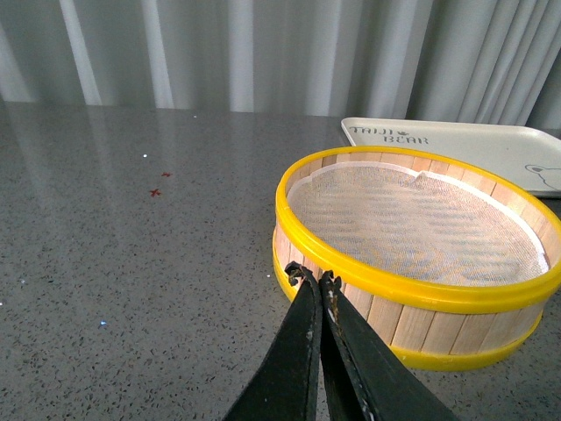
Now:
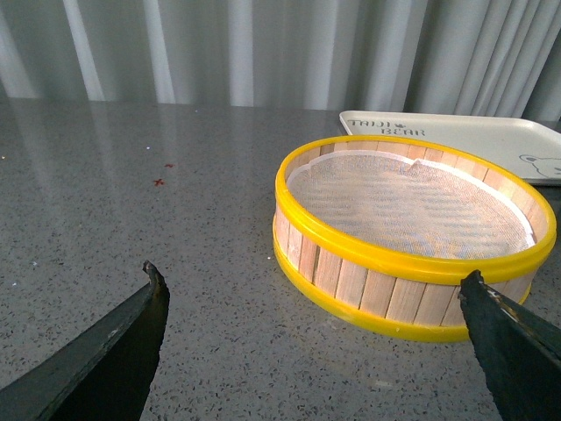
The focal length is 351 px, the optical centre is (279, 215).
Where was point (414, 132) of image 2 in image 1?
[417, 140]
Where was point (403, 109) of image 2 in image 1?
[406, 115]
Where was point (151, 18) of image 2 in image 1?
[149, 22]
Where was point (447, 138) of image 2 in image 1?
[450, 146]
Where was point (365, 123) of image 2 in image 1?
[368, 130]
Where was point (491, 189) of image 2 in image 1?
[499, 205]
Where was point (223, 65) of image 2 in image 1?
[222, 70]
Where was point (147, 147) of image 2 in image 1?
[144, 155]
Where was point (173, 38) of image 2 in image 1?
[172, 42]
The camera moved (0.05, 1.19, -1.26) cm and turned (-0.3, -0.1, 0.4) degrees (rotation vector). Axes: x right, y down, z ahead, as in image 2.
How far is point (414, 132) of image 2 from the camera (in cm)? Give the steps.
In image 1: (417, 140)
Lens distortion: small
Without the rotation = (417, 140) rotated by (0.3, 0.1, -0.4) degrees = (417, 137)
Disparity in y = 137 − 132 = 5 px, too small to triangulate
Depth by eye ≈ 62.9 cm
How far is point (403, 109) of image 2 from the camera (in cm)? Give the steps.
In image 1: (406, 115)
Lens distortion: small
Without the rotation = (406, 115) rotated by (0.3, 0.1, -0.4) degrees = (406, 112)
Disparity in x = 406 − 403 = 3 px, too small to triangulate
Depth by eye ≈ 73.6 cm
